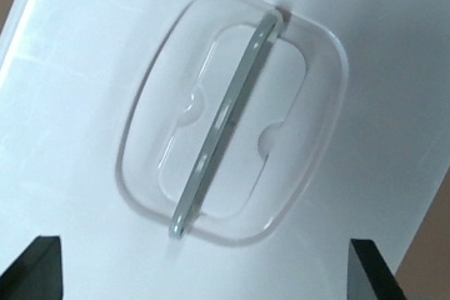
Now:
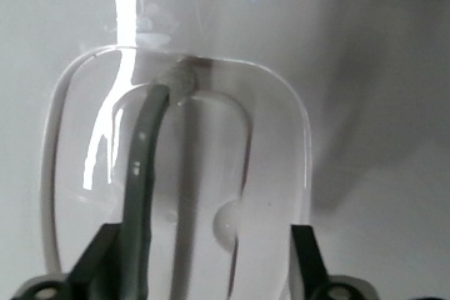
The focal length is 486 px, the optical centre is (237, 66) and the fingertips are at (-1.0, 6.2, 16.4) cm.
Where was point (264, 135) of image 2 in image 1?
[312, 83]
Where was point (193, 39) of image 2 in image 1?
out of view
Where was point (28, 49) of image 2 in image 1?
out of view
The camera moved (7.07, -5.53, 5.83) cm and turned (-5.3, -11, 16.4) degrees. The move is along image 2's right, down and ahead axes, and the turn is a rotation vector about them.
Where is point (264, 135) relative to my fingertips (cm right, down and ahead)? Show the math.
In image 1: (312, 83)
Lens distortion: small
With the camera's turn undone = (312, 83) rotated by (5.3, 11, -16.4) degrees = (406, 1)
Disparity in x = 406 − 264 = 142 px
Pixels from centre = 406 − 237 = 169 px
Depth = (focal length × move right − pixels from centre × move ahead) / disparity = (486 × 7.07 − 169 × 5.83) / 142 = (3436.02 − 985.27) / 142 = 2450.75 / 142 = 17.3 cm
Right of the camera = (x − centre x) × depth / focal length = (264 − 237) × 17.3 / 486 = 1.0 cm
Down from the camera = (y − centre y) × depth / focal length = (135 − 66) × 17.3 / 486 = 2.5 cm
Offset = (right, down, depth) − fingertips = (1.0, 2.5, 17.3) − (-1.0, 6.2, 16.4) = (2.0, -3.7, 0.9) cm
Between the fingers? no
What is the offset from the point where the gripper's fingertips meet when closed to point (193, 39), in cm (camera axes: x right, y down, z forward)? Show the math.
In image 1: out of view, so can't triangulate
Depth ≈ 16.4 cm
Right of the camera = (x − centre x) × depth / focal length = (193 − 237) × 16.4 / 486 = -1.5 cm
Down from the camera = (y − centre y) × depth / focal length = (39 − 66) × 16.4 / 486 = -0.9 cm
Offset = (right, down, depth) − fingertips = (-1.5, -0.9, 16.4) − (-1.0, 6.2, 16.4) = (-0.5, -7.1, 0.0) cm
Between the fingers? no
